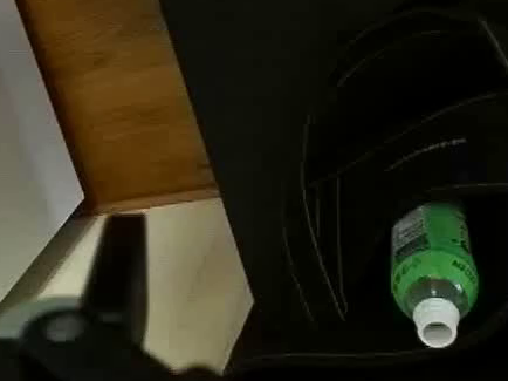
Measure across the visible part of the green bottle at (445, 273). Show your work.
Physical span ≈ 6.6 cm
Endpoints: (390, 286), (476, 266)
Span in pixels = √((476 − 390)² + (286 − 266)²) = 88 px
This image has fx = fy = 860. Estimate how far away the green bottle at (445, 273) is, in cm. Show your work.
Distance = focal length × physical span / span in pixels = 860 × 6.6 / 88 = 64.5 cm
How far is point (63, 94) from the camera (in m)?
1.525
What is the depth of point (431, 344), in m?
0.610
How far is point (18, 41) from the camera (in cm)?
140.8
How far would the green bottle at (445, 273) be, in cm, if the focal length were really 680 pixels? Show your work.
Distance = focal length × physical span / span in pixels = 680 × 6.6 / 88 = 51.0 cm
